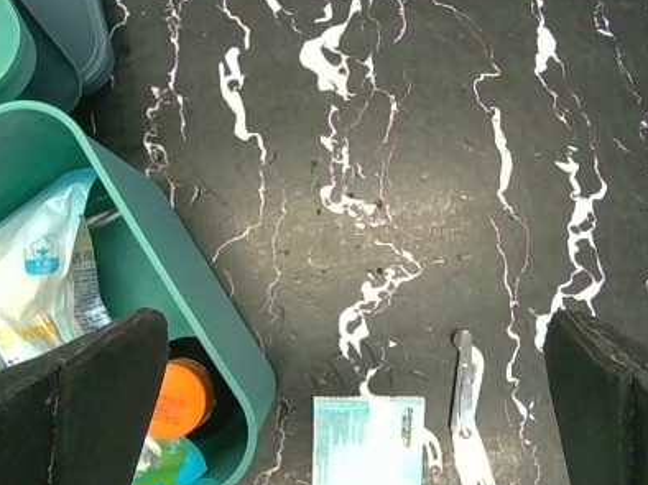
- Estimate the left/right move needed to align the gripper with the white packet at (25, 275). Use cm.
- For the white packet at (25, 275): 14.1 centimeters to the left.
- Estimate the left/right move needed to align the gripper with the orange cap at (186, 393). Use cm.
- For the orange cap at (186, 393): 6.9 centimeters to the left.
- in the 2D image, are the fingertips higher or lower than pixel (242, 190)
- The fingertips are lower in the 2D image.
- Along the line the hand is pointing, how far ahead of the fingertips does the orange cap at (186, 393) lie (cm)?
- Close to 3.3 centimeters.
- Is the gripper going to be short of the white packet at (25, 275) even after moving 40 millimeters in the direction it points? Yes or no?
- yes
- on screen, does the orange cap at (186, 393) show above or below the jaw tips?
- The orange cap at (186, 393) appears below the jaw tips in the picture.
